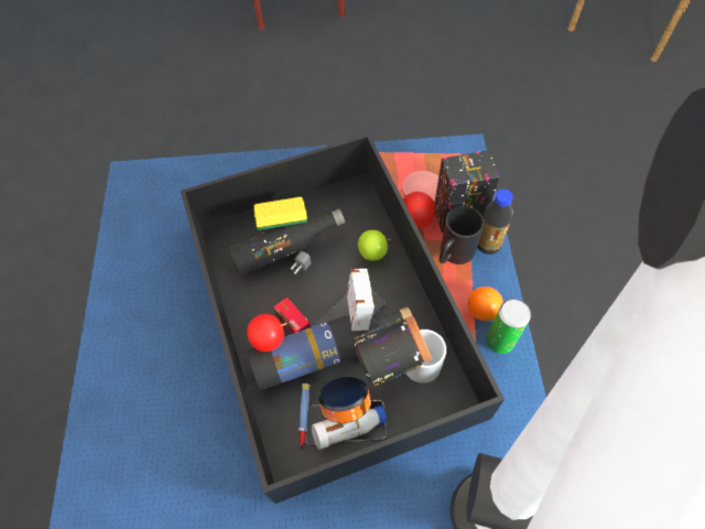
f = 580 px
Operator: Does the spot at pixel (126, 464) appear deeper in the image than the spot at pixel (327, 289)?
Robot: No
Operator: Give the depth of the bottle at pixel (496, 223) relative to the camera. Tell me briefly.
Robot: Roughly 1098 mm.
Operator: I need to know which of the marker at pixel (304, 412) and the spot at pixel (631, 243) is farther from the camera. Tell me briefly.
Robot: The spot at pixel (631, 243), I'd say.
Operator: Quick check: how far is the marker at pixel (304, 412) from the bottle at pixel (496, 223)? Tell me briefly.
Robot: Best guess: 496 mm.
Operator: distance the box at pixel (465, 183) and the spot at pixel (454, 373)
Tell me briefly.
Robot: 352 mm or so.
